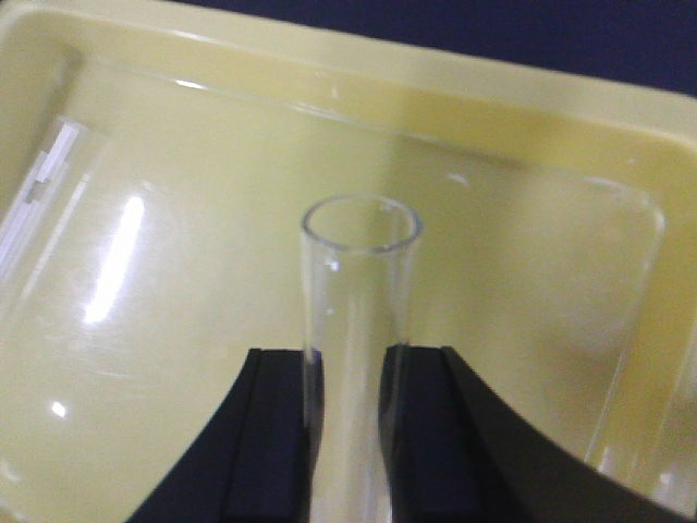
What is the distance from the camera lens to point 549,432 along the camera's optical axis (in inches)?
7.36

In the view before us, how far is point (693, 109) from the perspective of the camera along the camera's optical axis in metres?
0.159

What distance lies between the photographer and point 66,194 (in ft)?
0.879

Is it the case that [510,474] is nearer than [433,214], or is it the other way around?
[510,474]

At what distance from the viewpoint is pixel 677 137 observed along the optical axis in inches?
6.24

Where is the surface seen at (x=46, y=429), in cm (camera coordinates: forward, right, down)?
(25.2, -14.1, 8.6)

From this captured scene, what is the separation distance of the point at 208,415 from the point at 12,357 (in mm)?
113

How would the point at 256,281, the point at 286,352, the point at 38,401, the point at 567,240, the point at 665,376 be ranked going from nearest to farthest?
the point at 286,352
the point at 665,376
the point at 567,240
the point at 256,281
the point at 38,401

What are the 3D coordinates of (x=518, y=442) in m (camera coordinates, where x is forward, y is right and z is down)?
(0.076, 0.024, 0.028)

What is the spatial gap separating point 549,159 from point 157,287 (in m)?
0.174

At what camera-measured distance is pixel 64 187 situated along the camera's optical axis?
0.881 ft

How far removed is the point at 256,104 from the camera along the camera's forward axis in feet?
0.783

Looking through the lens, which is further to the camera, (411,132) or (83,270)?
(83,270)

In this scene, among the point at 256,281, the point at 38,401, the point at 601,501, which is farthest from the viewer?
the point at 38,401

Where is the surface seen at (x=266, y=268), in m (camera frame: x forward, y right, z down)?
(0.228, -0.035, 0.010)

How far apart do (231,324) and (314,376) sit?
5.34 inches

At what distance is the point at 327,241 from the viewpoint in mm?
225

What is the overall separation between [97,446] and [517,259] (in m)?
0.199

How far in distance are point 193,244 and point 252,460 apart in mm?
176

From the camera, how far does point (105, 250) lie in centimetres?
25.7

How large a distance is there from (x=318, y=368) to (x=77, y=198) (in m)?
0.210

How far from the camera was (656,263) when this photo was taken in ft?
0.589

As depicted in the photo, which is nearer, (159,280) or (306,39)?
(306,39)
